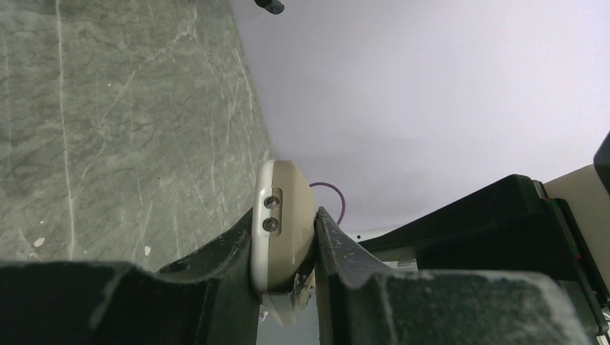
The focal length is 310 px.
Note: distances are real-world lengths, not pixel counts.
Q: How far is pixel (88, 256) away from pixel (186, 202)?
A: Roughly 146 millimetres.
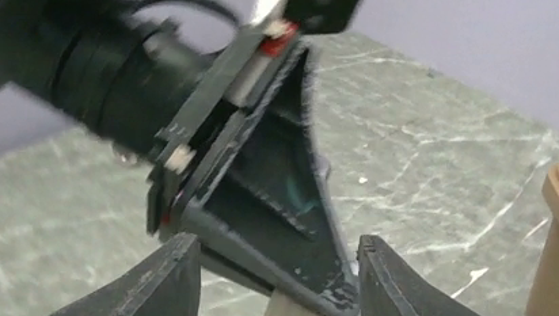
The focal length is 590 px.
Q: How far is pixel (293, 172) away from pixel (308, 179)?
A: Roughly 7 millimetres.
